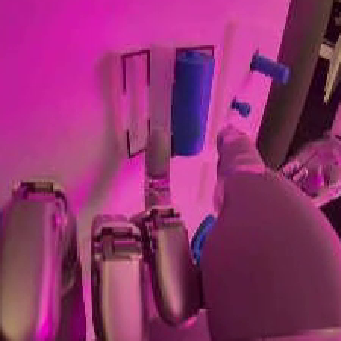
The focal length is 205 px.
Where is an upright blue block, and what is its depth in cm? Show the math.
Position in the image: (193, 99)
Edge pixels: (173, 100), (210, 103)
Apparent size = sqrt((210 - 173)^2 + (103 - 100)^2) = 37 px
Actual size: about 2.5 cm
Distance from the camera = focal length * actual size / apparent size = 205 * 2.5 / 37 = 13.9 cm
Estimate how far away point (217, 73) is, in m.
0.180
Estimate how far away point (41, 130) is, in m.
0.089
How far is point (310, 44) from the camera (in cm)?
41.2
